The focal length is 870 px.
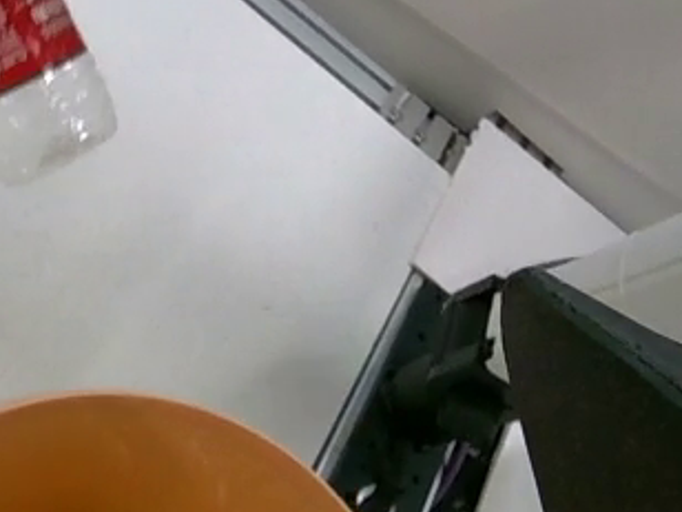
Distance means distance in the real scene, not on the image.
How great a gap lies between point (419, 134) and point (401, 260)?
0.14 metres

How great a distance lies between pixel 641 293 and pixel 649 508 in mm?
357

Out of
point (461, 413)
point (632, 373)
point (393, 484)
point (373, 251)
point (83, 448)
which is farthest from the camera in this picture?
point (373, 251)

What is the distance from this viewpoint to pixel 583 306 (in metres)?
0.12

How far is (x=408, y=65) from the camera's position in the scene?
2.595 ft

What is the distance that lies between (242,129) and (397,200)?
0.14m

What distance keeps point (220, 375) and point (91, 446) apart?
0.24 m

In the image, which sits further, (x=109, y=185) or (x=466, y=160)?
(x=466, y=160)

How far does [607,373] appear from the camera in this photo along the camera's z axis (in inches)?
4.26

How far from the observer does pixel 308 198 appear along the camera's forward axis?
0.68m

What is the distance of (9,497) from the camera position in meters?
0.41

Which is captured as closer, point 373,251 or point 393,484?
point 393,484

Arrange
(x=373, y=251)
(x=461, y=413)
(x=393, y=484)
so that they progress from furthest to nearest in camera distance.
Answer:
(x=373, y=251) → (x=393, y=484) → (x=461, y=413)

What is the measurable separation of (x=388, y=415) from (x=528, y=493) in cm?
13.5

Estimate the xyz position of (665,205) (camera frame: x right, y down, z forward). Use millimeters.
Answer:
(297, -48, 818)

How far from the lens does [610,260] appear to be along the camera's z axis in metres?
0.46

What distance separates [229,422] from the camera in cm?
32.0

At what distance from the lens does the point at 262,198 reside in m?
0.66

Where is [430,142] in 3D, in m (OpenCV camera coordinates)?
(0.080, -0.102, 0.785)

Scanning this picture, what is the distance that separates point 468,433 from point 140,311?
0.23 meters

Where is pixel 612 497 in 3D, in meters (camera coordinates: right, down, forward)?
(0.032, 0.029, 0.109)

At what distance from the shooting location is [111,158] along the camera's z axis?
23.71 inches
